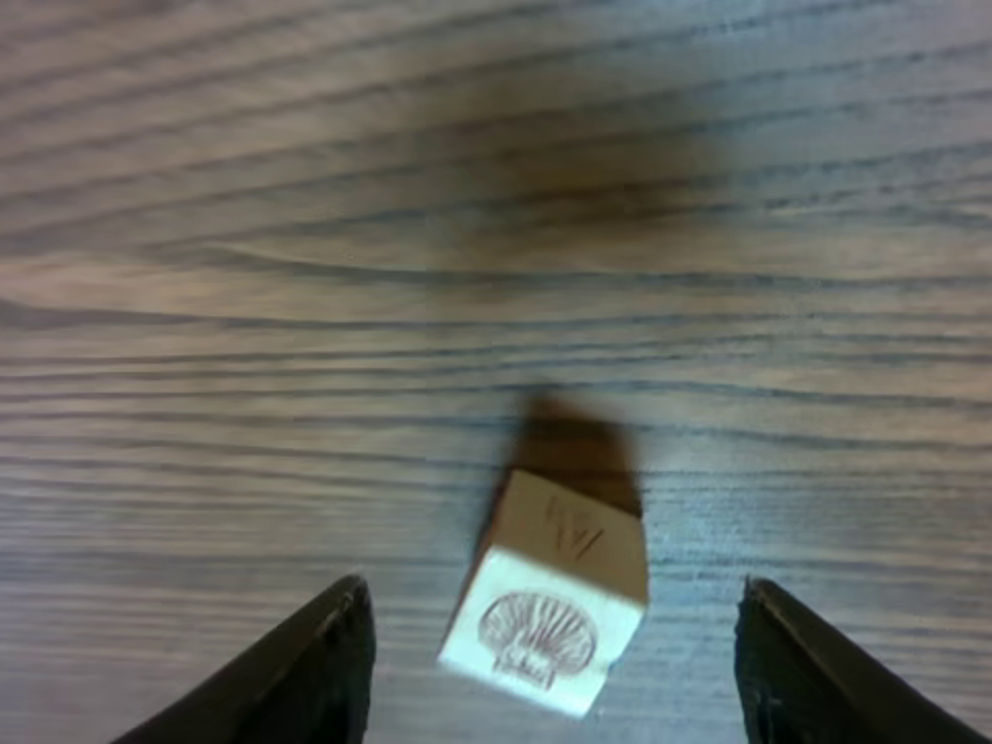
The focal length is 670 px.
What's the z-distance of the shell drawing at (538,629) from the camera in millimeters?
Somewhere near 119 mm.
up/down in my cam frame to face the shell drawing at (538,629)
Down.
